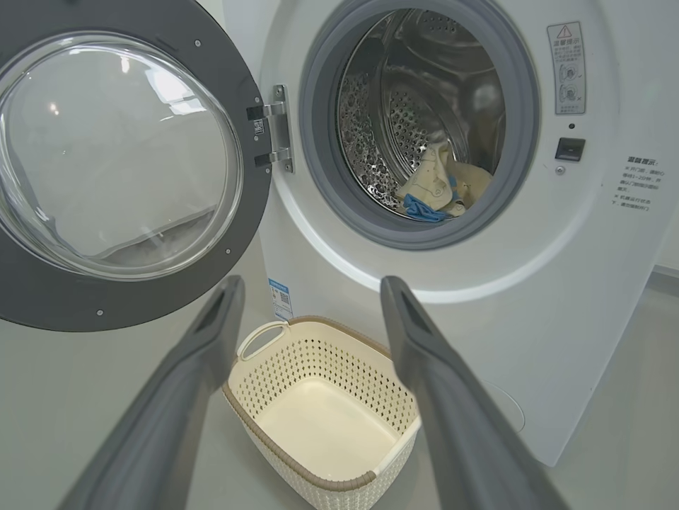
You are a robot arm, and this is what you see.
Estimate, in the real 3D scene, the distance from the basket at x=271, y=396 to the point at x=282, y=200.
Around 13.5 in.
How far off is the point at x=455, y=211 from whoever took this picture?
Around 22.7 in.
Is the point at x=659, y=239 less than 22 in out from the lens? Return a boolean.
True
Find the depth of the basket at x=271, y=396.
Around 23.3 in.
